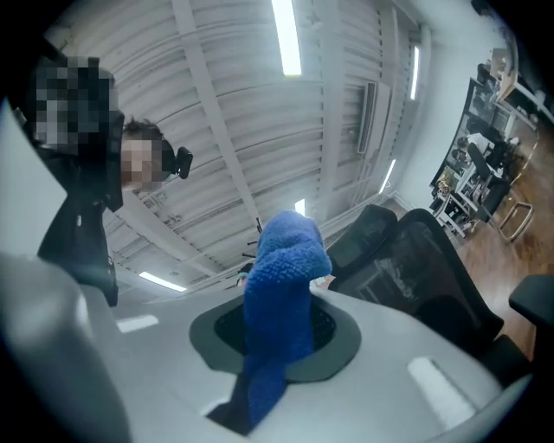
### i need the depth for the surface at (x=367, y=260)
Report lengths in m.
It's about 0.44 metres away.

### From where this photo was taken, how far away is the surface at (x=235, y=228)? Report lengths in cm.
It's 256 centimetres away.

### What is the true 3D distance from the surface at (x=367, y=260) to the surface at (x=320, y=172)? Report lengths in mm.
Around 2402 millimetres, point to point.

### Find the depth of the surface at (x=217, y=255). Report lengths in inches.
Its depth is about 113 inches.

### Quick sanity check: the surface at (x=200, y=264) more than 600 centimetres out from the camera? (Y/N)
N

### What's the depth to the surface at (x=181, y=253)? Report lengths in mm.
It's roughly 1998 millimetres from the lens.

